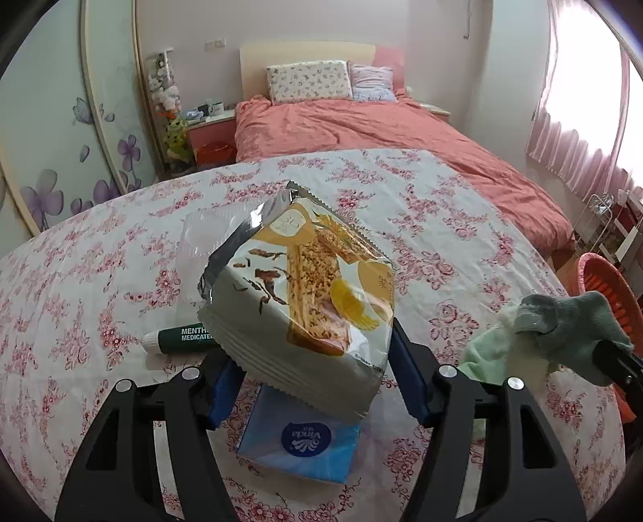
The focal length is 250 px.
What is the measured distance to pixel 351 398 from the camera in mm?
83

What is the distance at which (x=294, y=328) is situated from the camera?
7.9 cm

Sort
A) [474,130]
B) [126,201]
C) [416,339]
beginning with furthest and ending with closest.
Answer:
[474,130], [126,201], [416,339]

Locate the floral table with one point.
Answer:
(100,281)

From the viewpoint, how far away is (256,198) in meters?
0.246

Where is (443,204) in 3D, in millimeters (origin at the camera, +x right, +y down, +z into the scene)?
(137, -64, 247)

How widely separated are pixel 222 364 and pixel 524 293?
0.758 feet

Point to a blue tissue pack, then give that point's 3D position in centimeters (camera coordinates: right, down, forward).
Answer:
[301,442], at (-0.8, 7.9, 8.7)

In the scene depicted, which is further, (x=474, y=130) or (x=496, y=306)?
(x=474, y=130)

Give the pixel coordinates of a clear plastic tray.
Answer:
(209, 237)

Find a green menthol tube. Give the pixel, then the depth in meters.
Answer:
[181, 339], 0.128 meters

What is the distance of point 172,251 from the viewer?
0.635 ft

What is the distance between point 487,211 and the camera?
9.57 inches

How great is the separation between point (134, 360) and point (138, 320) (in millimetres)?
33

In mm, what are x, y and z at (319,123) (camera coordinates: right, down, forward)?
(-6, -780, 1246)

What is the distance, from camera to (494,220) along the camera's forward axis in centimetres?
23.2

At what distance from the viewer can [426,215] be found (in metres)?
0.230

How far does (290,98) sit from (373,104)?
63.5 centimetres

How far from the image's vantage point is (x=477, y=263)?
0.187m

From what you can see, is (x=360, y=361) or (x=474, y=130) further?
(x=474, y=130)

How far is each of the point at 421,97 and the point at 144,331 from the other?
291.6 cm
